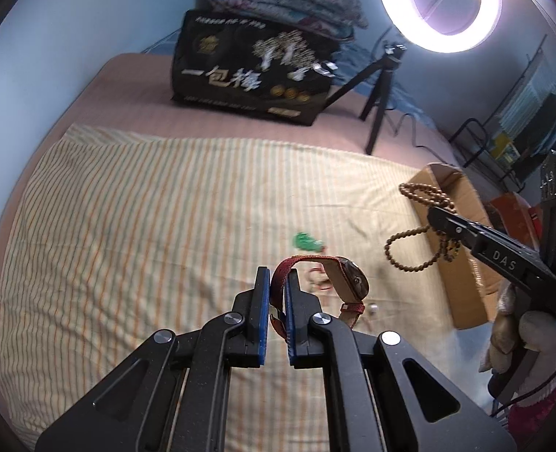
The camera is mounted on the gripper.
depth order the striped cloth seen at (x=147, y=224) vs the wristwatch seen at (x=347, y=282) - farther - the striped cloth
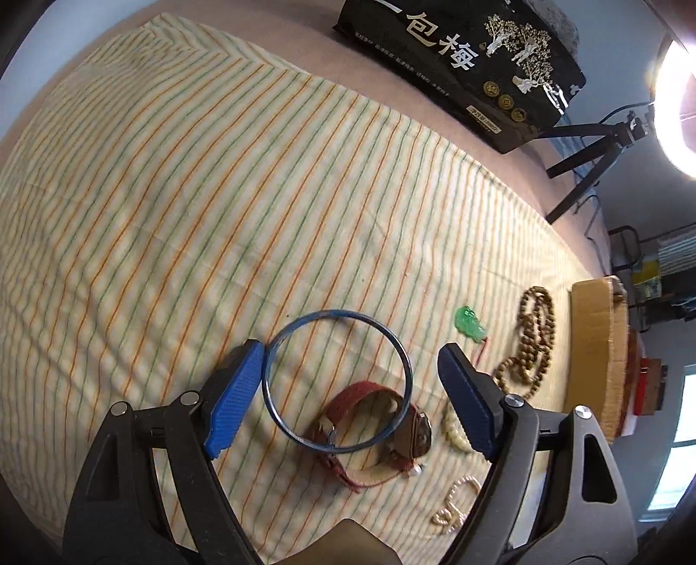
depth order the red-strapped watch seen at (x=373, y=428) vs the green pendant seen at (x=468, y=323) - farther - the green pendant
